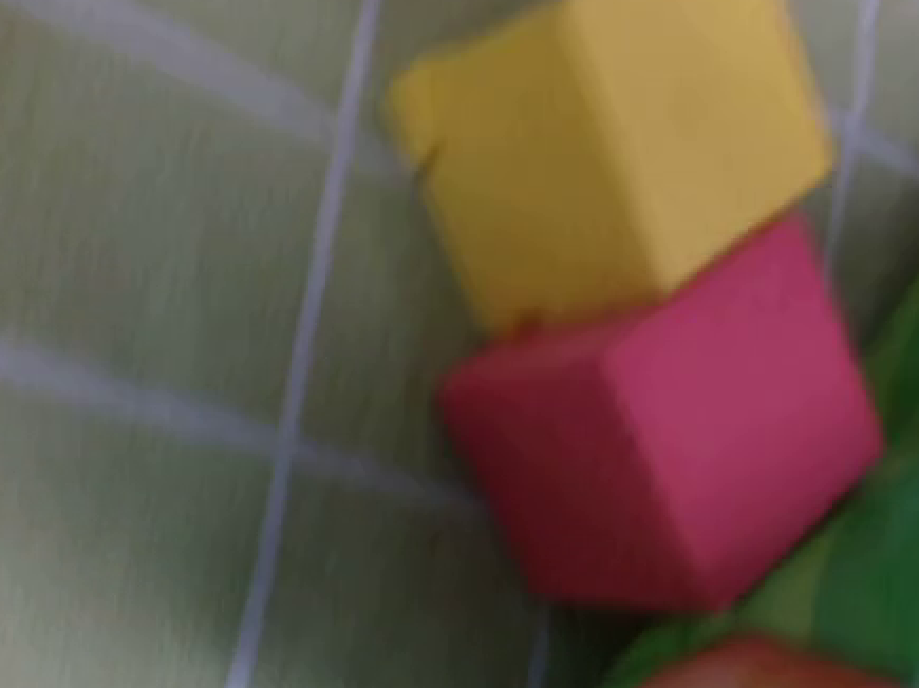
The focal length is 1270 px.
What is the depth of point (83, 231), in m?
0.147
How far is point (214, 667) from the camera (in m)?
0.155
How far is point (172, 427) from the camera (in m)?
0.153
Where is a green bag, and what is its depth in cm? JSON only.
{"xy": [911, 587], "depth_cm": 15.0}
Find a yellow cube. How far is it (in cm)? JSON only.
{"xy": [601, 144], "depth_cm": 14.7}
